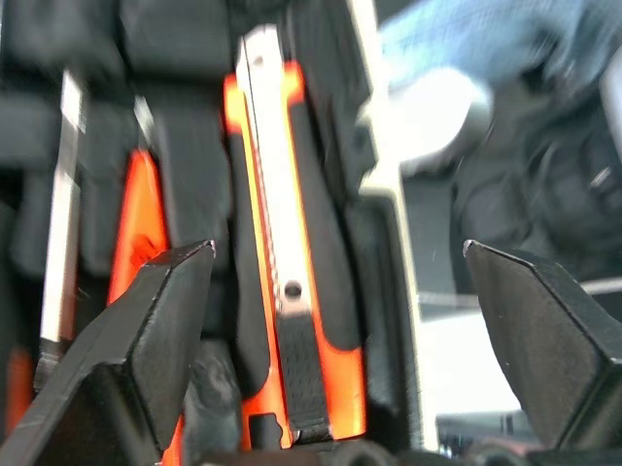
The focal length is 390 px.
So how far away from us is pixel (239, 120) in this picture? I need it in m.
0.132
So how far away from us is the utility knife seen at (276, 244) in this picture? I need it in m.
0.122
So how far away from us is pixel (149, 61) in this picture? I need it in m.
0.131
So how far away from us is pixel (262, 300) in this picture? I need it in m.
0.117
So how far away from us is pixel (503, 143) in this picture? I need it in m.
0.367
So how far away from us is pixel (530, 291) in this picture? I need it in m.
0.076
